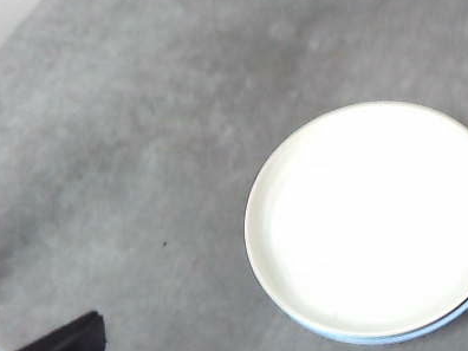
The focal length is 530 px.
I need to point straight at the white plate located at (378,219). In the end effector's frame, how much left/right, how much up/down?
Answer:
right: 6.5 cm and down: 10.2 cm
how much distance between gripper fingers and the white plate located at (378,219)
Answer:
around 32.2 cm
